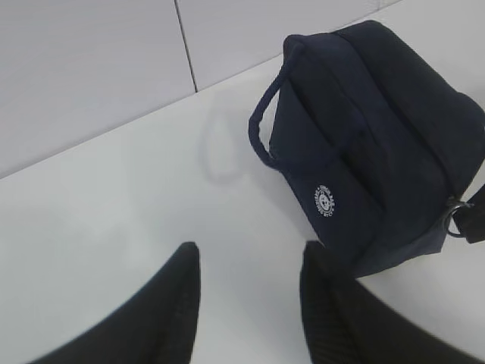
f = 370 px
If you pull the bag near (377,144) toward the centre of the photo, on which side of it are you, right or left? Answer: left
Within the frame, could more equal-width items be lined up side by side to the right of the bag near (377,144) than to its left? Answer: no
